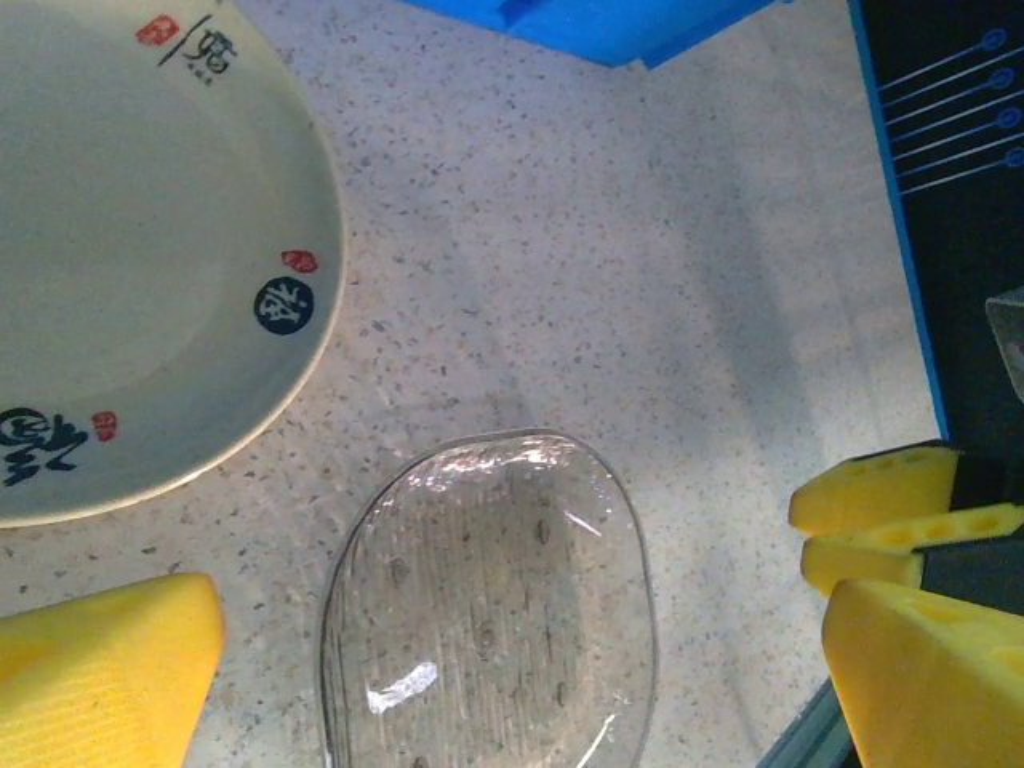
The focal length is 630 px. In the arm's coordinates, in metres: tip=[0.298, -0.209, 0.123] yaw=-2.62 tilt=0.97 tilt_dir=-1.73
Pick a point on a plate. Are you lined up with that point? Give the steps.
Plate: pixel (488, 616)
Going straight down, the gripper lands at: (256, 569)
Error right in the picture ≈ 0.084 m
Error up in the picture ≈ -0.020 m
Picture right, in the arm's axes = (cos(yaw), sin(yaw)) = (cos(-2.62), sin(-2.62)) = (-0.867, -0.498)
Picture up, in the arm's axes = (-sin(yaw), cos(yaw)) = (0.498, -0.867)
Move = error right * picture right + error up * picture up = 0.084 * (-0.867, -0.498) + (-0.020) * (0.498, -0.867) = (-0.083, -0.024) m
Target = tip + move = (0.298, -0.209) + (-0.083, -0.024) = (0.215, -0.233) m
Distance to move = sqrt((-0.083)^2 + (-0.024)^2) = 0.086 m
Lined up (within 0.02 m)? 0.086 >= 0.02, so no
